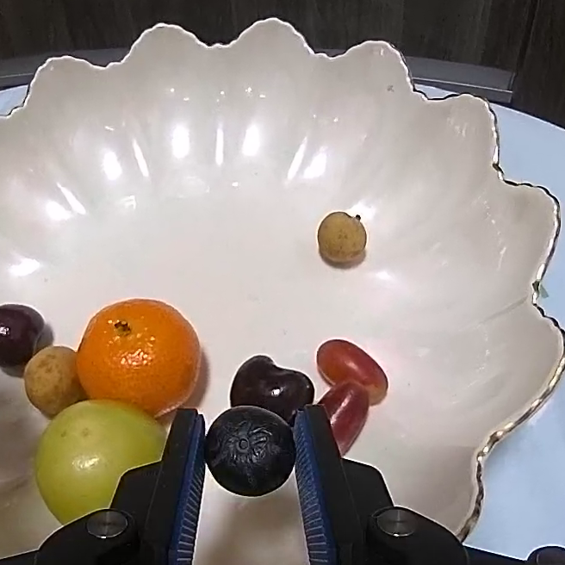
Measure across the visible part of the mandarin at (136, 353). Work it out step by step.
Physical size ≈ 4.6 cm
Edges: (82, 338), (201, 371)
Apparent size = √((201 − 82)² + (371 − 338)²) = 123 px
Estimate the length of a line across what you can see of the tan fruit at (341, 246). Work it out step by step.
Physical size ≈ 2.5 cm
Edges: (341, 211), (341, 267)
Apparent size = 267 − 211 = 56 px
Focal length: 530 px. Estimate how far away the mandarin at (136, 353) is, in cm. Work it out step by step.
Depth = focal length × physical size ÷ apparent size = 530 × 4.6 ÷ 123 = 19.8 cm
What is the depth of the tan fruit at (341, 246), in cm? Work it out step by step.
Depth = focal length × physical size ÷ apparent size = 530 × 2.5 ÷ 56 = 23.7 cm
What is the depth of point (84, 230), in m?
0.270
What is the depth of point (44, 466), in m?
0.155
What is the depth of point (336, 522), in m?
0.077
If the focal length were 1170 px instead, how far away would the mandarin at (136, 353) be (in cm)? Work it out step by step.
Depth = focal length × physical size ÷ apparent size = 1170 × 4.6 ÷ 123 = 43.8 cm
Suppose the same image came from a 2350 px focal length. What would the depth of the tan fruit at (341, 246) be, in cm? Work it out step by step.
Depth = focal length × physical size ÷ apparent size = 2350 × 2.5 ÷ 56 = 104.9 cm
